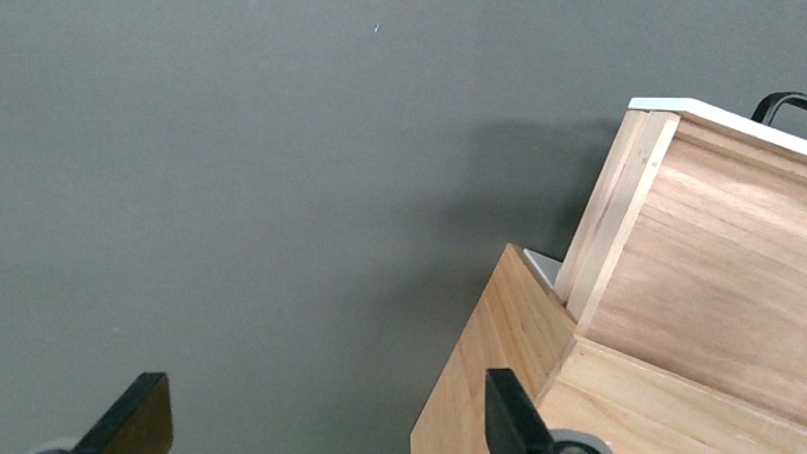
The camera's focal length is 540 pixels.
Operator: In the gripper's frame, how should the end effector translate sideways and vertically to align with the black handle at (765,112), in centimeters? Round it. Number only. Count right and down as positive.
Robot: 29, -11
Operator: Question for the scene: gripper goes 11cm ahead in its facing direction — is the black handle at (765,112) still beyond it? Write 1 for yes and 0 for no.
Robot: 1
